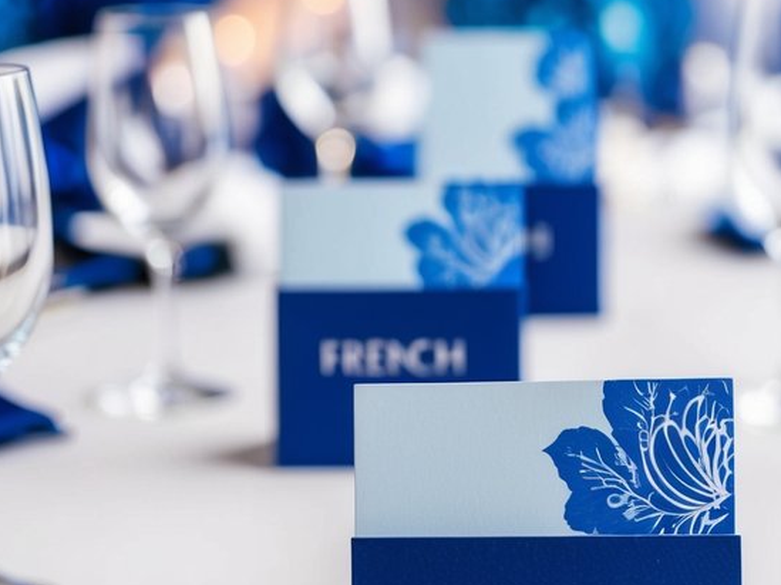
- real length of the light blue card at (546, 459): 13 centimetres.
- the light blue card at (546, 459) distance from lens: 103 centimetres.
